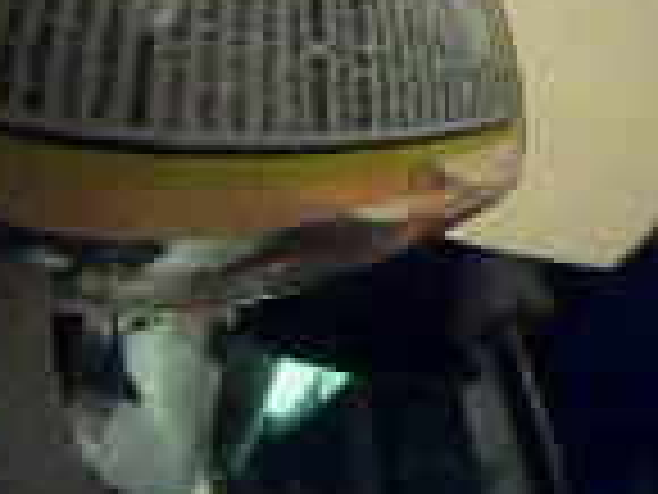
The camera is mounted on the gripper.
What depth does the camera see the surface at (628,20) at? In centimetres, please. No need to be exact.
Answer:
16 centimetres
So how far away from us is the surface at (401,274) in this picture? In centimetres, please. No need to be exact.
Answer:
147 centimetres
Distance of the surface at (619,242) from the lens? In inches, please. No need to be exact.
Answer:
14 inches
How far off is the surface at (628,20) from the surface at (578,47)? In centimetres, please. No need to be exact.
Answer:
5 centimetres
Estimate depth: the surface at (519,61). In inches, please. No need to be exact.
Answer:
8 inches
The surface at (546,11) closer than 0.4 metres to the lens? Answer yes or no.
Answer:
yes
